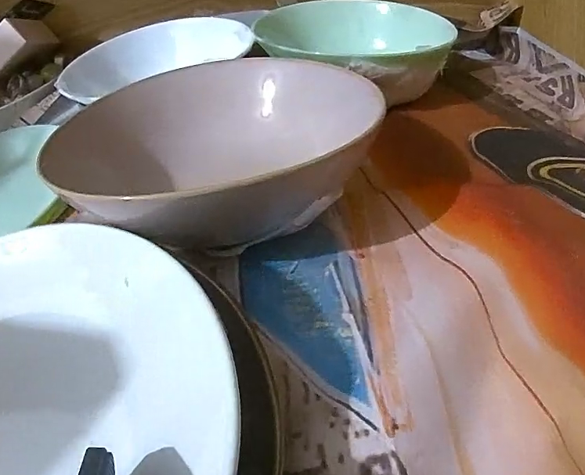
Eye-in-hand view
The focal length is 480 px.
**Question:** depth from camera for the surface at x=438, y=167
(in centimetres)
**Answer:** 25.9 centimetres, roughly.

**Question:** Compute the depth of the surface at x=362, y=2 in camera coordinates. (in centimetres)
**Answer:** The camera is 37.2 centimetres from the surface at x=362, y=2.

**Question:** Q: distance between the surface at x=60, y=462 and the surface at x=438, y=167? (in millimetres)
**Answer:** Looks like 230 millimetres.

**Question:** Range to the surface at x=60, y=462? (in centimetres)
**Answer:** The surface at x=60, y=462 sits about 12.5 centimetres away.

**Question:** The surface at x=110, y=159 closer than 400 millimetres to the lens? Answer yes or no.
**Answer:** yes

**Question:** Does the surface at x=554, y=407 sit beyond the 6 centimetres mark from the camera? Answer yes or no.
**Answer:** yes

